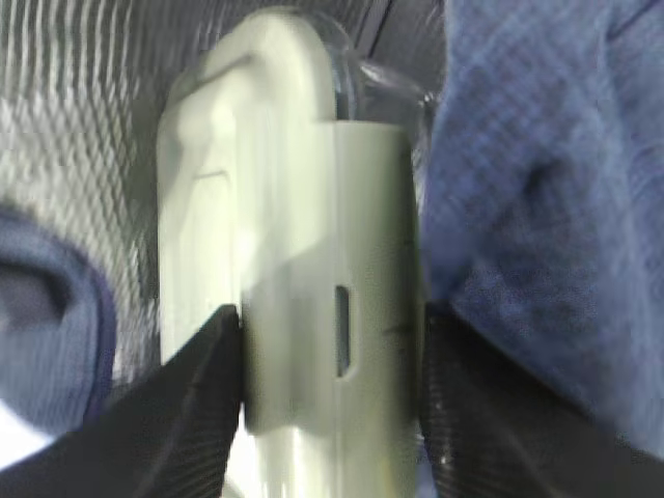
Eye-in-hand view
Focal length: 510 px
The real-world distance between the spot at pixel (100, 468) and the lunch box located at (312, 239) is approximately 5.1 cm.
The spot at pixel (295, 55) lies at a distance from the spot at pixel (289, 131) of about 1.5 cm.
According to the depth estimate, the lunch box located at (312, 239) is 9.8 cm from the camera.
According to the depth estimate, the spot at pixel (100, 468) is 6.2 cm from the camera.
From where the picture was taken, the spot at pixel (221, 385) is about 10.1 cm away.
